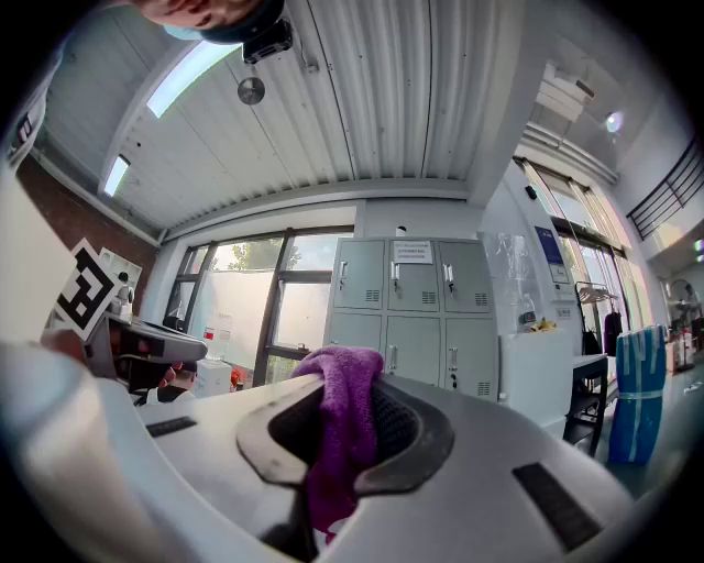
Relative to the camera, the surface at (384, 353) sits at a depth of 0.75 metres.
Comparing the cloth @ (343, 423) and the lockers @ (414, 312), the smaller distance from the camera belongs to the cloth.
In this image, the depth of the surface at (385, 159) is roughly 1.45 metres.
Of the surface at (333, 176) and the surface at (471, 251), the more distant from the viewpoint is the surface at (333, 176).
